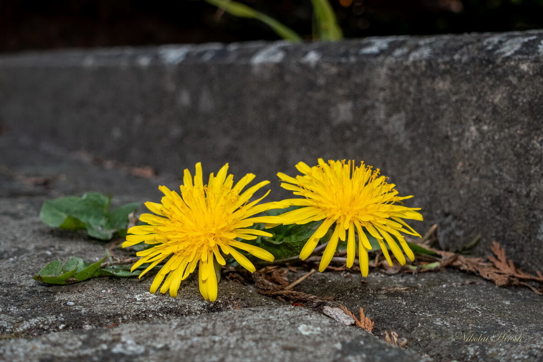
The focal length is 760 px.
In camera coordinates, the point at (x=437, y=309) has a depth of 21.0 centimetres.
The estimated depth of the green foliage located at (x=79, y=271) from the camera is 21.0 centimetres.
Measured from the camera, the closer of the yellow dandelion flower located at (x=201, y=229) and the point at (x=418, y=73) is the yellow dandelion flower located at (x=201, y=229).
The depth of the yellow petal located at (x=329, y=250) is 20.2 centimetres.
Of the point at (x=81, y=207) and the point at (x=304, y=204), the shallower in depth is the point at (x=304, y=204).
